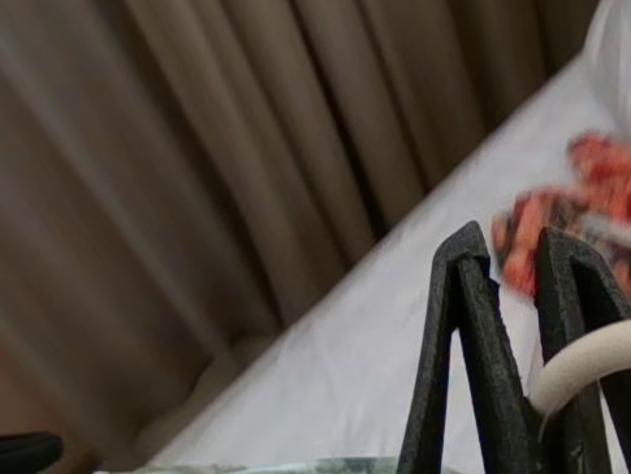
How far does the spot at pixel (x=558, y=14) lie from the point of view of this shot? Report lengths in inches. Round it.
84 in
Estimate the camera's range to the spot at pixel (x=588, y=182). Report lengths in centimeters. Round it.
116 cm
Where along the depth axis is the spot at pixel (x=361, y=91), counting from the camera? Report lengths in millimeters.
1875 mm
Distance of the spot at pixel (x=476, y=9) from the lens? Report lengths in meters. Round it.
2.02 m
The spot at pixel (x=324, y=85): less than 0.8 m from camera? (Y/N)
N
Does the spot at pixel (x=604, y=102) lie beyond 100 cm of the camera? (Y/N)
Y
